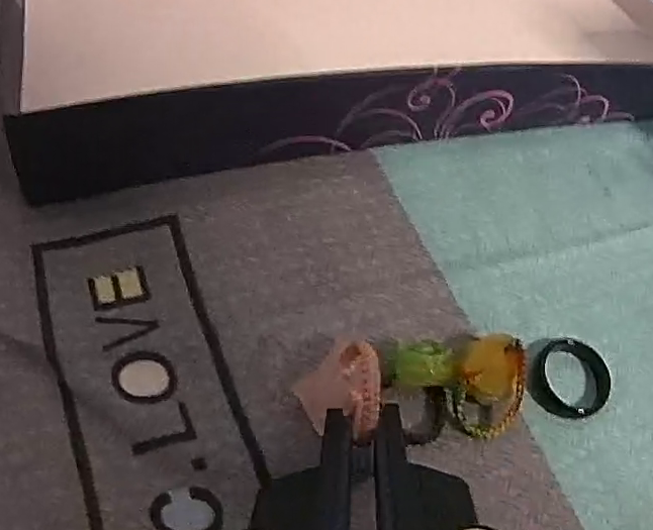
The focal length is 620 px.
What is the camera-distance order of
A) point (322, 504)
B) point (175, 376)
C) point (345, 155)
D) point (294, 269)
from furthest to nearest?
point (345, 155)
point (294, 269)
point (175, 376)
point (322, 504)

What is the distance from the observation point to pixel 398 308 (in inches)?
6.14

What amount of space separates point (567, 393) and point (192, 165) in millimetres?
116

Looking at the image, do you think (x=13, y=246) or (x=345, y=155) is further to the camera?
(x=345, y=155)

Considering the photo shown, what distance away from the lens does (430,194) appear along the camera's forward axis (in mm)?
182

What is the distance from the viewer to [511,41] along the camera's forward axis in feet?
0.789

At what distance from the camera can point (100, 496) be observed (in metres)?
0.115

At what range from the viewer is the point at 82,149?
0.146 m

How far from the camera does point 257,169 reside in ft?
0.574

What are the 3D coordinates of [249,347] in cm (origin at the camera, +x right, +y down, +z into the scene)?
(-1.8, 1.9, 14.3)

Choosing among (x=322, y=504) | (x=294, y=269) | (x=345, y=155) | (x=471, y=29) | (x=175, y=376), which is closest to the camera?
(x=322, y=504)

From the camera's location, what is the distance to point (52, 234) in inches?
5.93

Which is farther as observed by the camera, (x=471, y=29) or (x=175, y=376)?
(x=471, y=29)

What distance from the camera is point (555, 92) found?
0.193 m

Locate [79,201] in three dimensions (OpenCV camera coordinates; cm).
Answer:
(-6.7, -1.7, 15.9)

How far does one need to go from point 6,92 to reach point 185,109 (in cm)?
4.7

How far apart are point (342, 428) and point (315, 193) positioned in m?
0.081

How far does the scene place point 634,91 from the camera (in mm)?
208

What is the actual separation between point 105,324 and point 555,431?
0.365 feet

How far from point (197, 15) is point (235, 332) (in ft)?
0.429

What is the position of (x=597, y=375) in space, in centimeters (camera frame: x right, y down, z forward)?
(7.2, 2.9, 15.2)

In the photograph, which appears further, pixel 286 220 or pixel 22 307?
pixel 286 220

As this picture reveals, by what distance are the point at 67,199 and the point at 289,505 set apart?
10.7 cm
